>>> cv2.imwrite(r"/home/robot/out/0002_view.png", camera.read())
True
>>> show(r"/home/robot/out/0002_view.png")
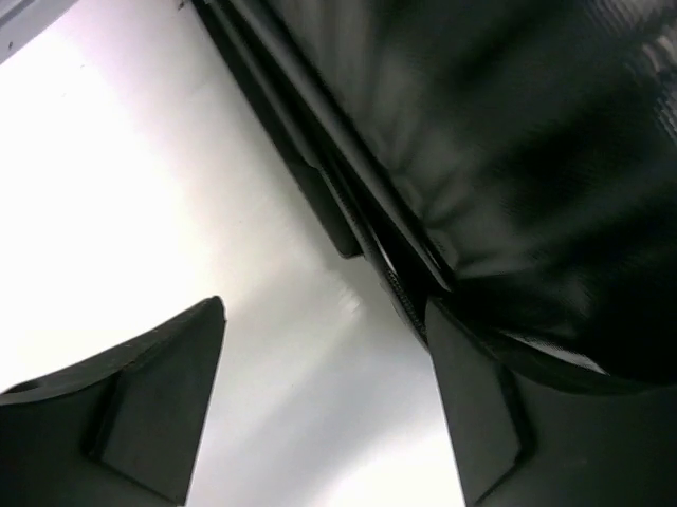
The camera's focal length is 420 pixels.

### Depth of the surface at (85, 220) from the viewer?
27.0 centimeters

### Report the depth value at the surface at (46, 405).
6.2 centimeters

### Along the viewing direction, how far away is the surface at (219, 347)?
14.8 centimeters

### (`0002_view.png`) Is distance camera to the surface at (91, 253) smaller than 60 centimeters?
yes

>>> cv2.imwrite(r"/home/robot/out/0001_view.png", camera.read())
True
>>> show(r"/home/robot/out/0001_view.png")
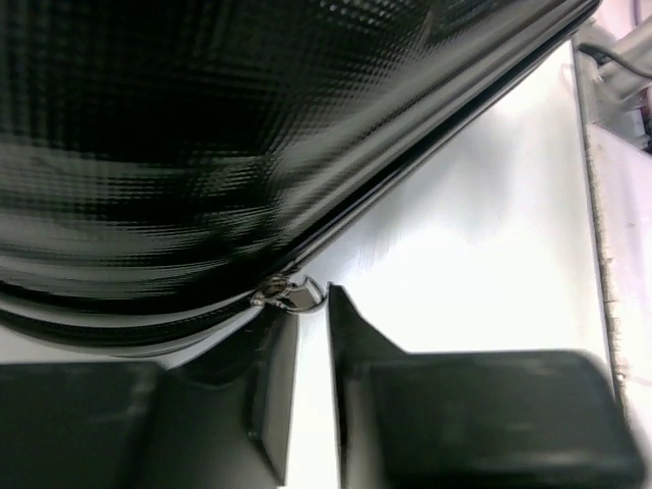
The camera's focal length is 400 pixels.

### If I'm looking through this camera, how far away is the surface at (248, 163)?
9.3 centimeters

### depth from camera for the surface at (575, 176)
40.6 centimeters

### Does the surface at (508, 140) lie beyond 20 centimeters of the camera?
yes

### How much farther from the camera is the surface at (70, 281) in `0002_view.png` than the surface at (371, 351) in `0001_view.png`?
18.1 centimeters

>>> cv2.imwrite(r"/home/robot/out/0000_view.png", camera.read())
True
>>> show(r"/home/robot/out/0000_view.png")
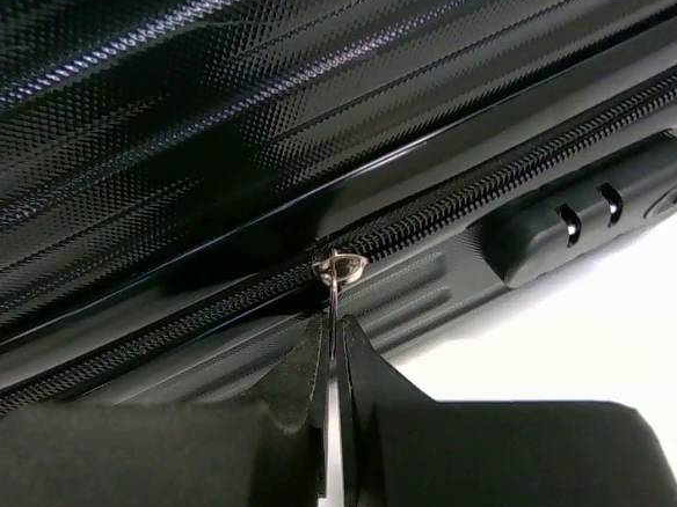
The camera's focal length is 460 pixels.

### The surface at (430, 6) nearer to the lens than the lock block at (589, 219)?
yes

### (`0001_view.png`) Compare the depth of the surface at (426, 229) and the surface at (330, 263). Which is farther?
the surface at (426, 229)

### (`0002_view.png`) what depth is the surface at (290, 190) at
27.9 centimeters

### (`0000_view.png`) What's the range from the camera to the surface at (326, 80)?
10.0 centimeters

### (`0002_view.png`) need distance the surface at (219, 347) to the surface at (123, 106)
21.7 centimeters

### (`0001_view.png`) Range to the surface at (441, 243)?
30.5 centimeters

